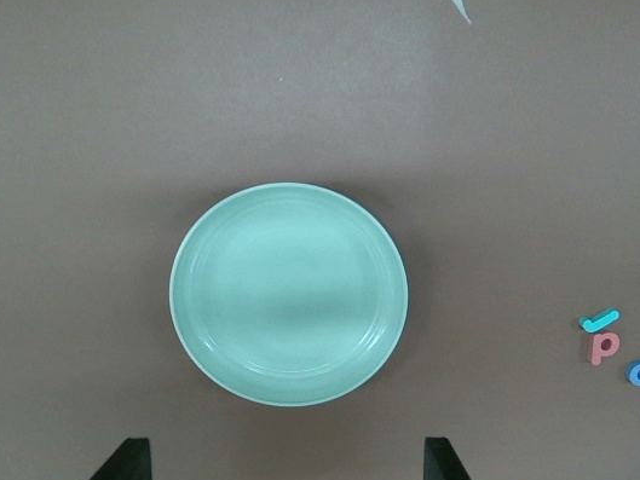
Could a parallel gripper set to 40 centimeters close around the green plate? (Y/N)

Y

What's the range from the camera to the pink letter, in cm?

roughly 43.2 centimeters

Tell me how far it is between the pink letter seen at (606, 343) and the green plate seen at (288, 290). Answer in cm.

roughly 29.9 centimeters

